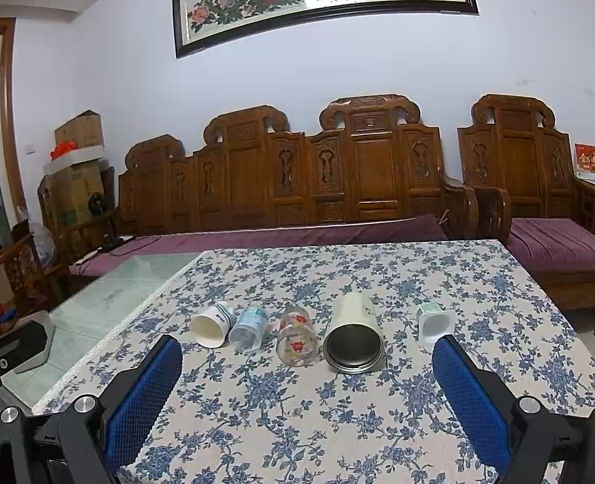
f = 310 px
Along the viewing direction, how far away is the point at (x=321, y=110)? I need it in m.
Maybe 1.567 m.
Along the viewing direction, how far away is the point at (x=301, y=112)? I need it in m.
Maybe 1.596 m.
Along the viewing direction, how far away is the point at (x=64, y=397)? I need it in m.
Maybe 0.405 m.
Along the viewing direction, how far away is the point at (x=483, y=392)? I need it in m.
Maybe 0.072 m.
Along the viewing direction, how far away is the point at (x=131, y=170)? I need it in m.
Maybe 1.947 m.
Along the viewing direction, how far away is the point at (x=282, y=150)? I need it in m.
Maybe 1.639 m.
